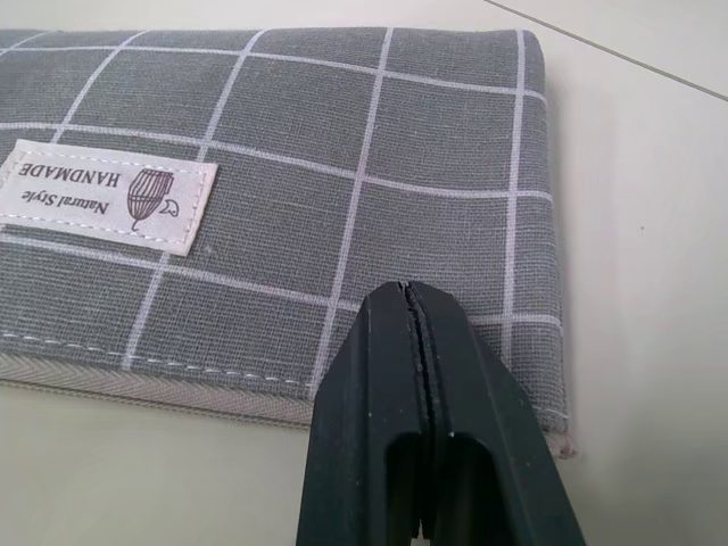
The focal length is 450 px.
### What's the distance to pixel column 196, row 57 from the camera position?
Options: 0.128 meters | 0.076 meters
0.128 meters

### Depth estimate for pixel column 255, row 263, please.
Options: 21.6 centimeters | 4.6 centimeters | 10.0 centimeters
10.0 centimeters

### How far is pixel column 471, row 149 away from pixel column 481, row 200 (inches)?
0.6 inches

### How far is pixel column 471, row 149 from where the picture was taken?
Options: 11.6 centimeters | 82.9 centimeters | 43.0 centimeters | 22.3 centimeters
11.6 centimeters

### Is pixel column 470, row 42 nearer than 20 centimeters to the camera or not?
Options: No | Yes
Yes

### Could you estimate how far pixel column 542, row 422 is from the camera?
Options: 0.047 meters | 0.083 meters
0.083 meters

